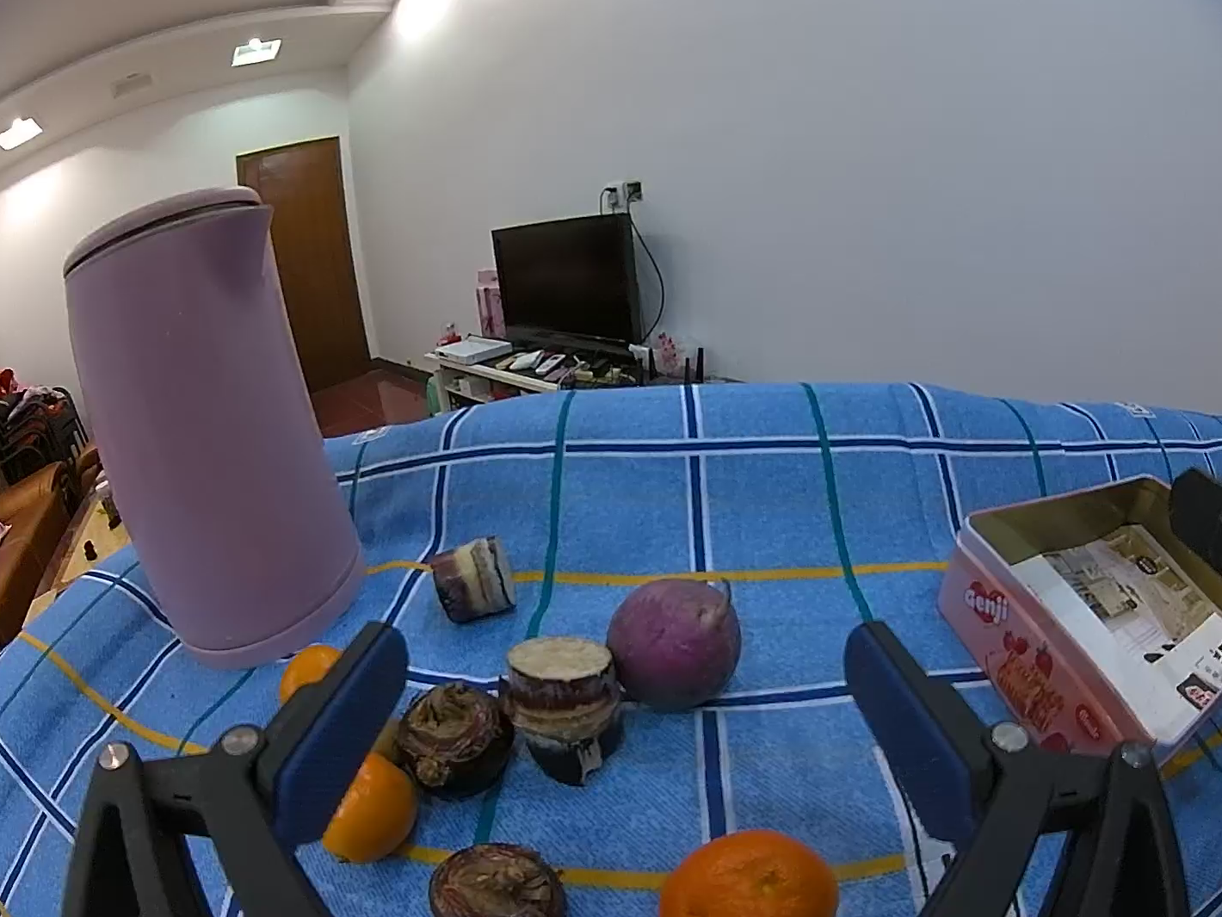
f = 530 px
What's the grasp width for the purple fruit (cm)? ~5 cm.
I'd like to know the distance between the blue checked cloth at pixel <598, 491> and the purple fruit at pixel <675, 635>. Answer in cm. ~14 cm.
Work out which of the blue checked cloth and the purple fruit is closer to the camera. The purple fruit.
